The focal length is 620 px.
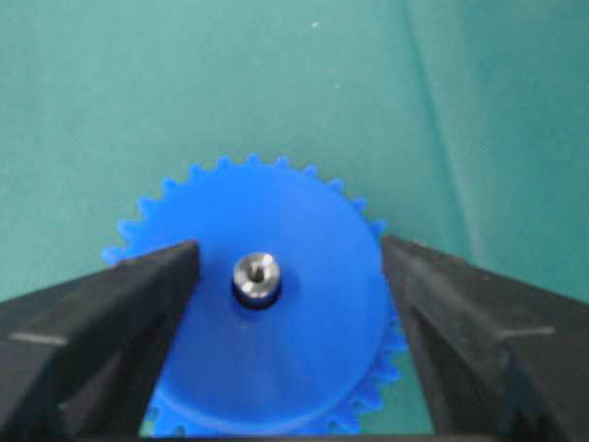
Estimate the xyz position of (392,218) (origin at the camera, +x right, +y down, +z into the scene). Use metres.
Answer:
(0.033, -0.001, 0.210)

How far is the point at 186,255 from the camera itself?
15.0 centimetres

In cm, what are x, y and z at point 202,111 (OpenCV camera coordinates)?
(-3.2, -3.8, 21.9)

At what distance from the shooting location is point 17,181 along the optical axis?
0.207 meters

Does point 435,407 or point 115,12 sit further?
point 115,12

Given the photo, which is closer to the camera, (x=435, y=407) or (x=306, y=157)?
(x=435, y=407)

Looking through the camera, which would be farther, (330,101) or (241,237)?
(330,101)

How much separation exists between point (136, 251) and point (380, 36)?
0.408ft

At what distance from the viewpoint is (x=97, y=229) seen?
0.667 ft

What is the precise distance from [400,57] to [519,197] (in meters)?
0.067

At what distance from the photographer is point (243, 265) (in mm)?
164

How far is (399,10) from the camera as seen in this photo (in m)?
0.237

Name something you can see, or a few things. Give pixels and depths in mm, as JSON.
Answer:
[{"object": "shaft", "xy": [256, 276], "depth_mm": 165}]

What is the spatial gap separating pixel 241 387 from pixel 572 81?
0.166m

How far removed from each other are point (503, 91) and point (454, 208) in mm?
50

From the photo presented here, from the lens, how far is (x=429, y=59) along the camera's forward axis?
0.231 m

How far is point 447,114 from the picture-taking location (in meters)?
0.224

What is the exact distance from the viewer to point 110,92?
0.718 ft
